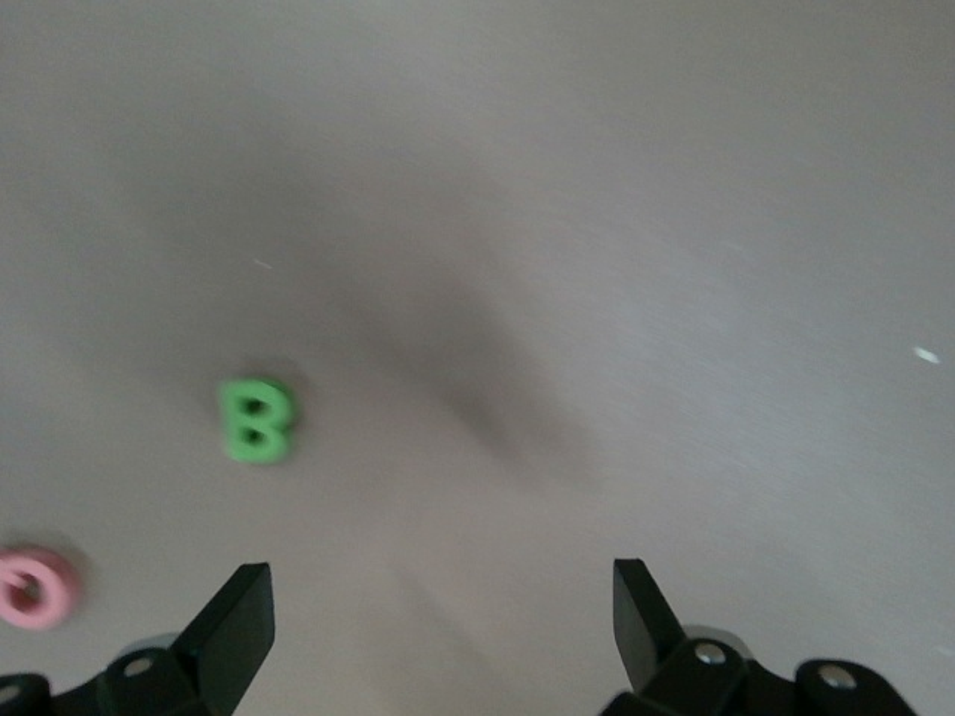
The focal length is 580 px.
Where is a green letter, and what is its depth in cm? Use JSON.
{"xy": [257, 406], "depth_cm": 22.3}
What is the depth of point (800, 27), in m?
0.193
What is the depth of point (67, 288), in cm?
22.2
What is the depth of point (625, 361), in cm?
21.5
